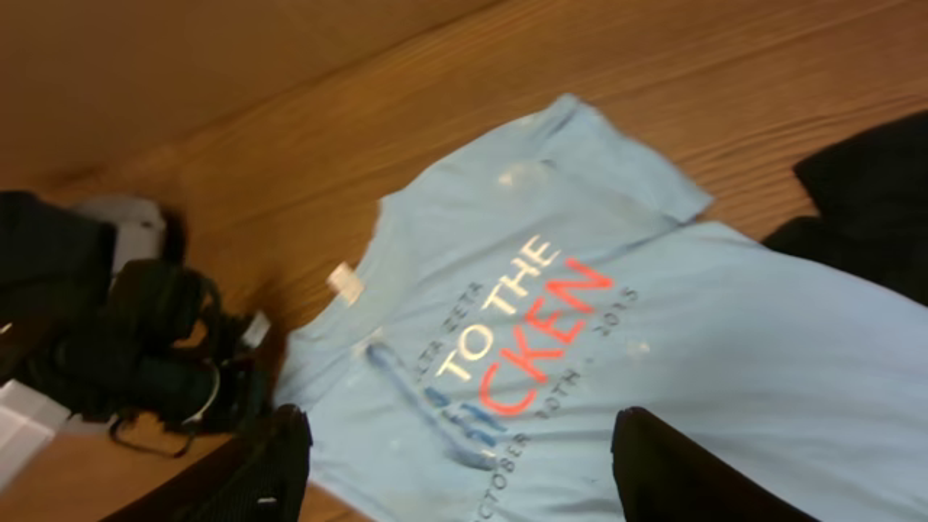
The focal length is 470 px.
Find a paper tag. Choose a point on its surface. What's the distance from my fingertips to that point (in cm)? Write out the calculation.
Where the fingertips would meet: pixel (458, 431), depth ≈ 9.5 cm
Paper tag: pixel (342, 280), depth ≈ 56.3 cm
Forward = object depth − fingertip depth = 56.3 − 9.5 = 46.8 cm
Right of the fingertips ≈ -14.0 cm
Down from the fingertips ≈ -0.9 cm
Distance = √(forward² + right² + down²) = √(46.8² + (-14.0)² + (-0.9)²) = 48.9 cm
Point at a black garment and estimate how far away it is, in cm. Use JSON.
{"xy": [864, 176], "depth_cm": 40.8}
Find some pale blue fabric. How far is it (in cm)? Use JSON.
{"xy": [735, 338], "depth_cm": 42.7}
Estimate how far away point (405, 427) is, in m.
0.517
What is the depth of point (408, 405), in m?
0.519
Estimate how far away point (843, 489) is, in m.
0.385
